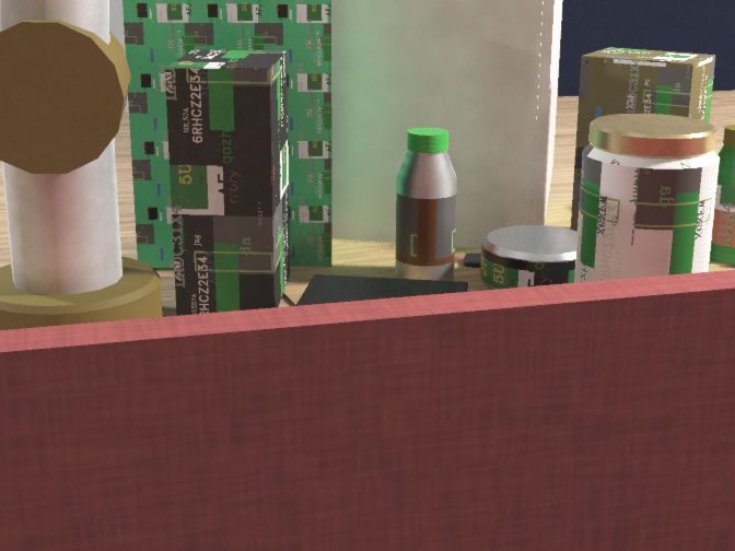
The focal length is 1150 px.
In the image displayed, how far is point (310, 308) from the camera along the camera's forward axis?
39.8 cm

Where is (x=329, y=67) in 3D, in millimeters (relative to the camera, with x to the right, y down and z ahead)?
(-28, -154, 847)

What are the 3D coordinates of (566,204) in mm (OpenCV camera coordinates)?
(188, -67, 1083)

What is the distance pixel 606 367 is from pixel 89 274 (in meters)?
0.409

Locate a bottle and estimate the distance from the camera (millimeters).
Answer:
(426, 208), 833 millimeters

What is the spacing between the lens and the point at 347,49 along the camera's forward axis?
91.9 centimetres

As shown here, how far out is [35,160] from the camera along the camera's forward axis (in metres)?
0.684

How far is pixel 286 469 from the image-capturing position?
397 mm

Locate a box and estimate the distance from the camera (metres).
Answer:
[229, 179], 0.754 metres

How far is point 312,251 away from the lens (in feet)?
2.920

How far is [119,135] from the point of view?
1405 mm

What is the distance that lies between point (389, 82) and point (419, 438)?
21.89 inches

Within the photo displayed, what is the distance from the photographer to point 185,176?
75.5 centimetres

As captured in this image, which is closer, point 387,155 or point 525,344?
point 525,344

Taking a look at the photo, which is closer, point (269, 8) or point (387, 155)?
point (269, 8)

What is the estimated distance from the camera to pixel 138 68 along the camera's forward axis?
0.839 m

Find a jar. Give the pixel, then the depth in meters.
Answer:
(645,197), 0.705 meters

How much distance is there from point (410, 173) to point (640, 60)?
20.5 centimetres

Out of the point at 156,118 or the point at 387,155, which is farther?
the point at 387,155

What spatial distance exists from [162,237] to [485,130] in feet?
0.882
